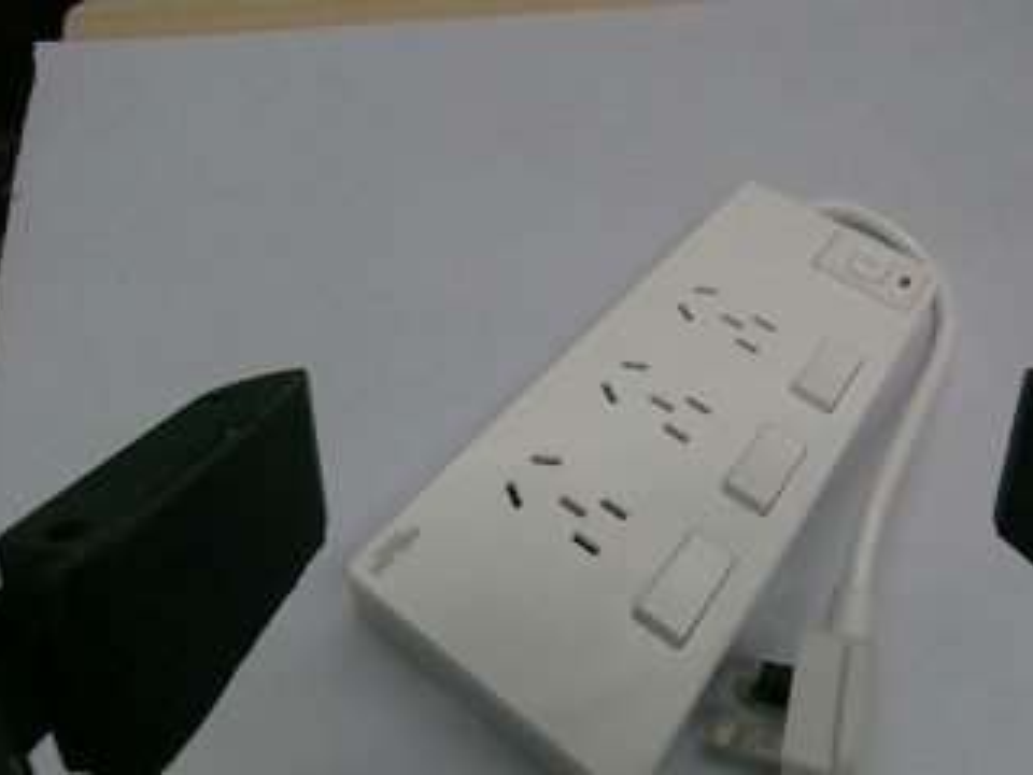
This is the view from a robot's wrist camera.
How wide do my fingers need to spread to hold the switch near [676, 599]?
1.3 centimeters
